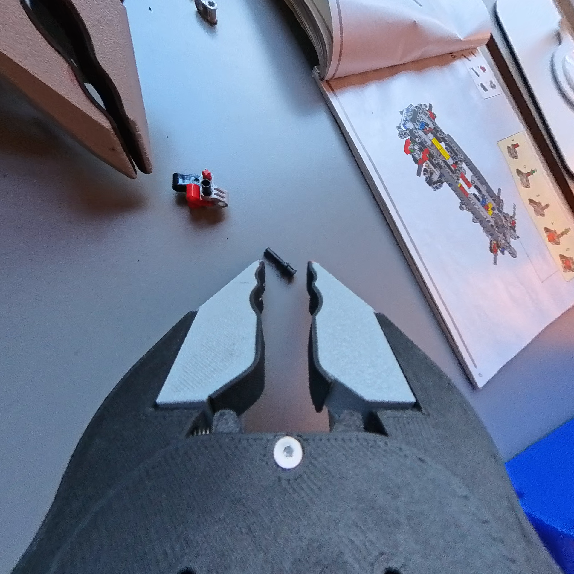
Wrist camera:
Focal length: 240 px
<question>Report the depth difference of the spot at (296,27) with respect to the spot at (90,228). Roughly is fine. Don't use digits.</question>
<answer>six centimetres</answer>
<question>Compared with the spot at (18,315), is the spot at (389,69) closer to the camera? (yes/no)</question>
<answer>no</answer>
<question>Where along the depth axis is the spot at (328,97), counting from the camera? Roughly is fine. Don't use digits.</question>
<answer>eighteen centimetres</answer>
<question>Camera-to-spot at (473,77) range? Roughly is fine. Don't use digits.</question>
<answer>twenty-three centimetres</answer>
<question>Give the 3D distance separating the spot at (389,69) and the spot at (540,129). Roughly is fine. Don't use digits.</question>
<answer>nineteen centimetres</answer>
